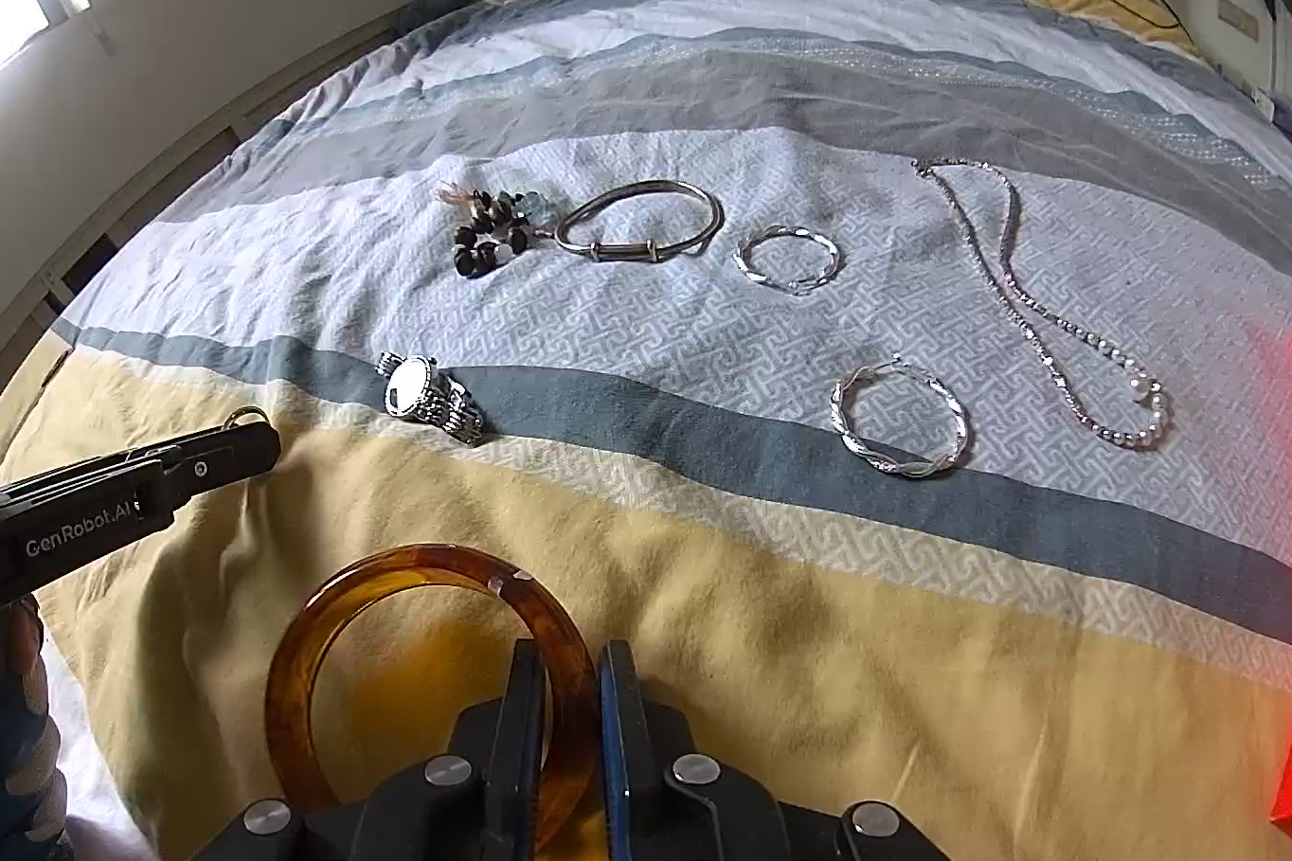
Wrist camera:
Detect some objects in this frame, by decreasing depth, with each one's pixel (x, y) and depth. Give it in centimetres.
black beaded bracelet: [475, 256], 23.2 cm
silver bangle: [649, 251], 20.6 cm
silver wristwatch: [418, 390], 19.7 cm

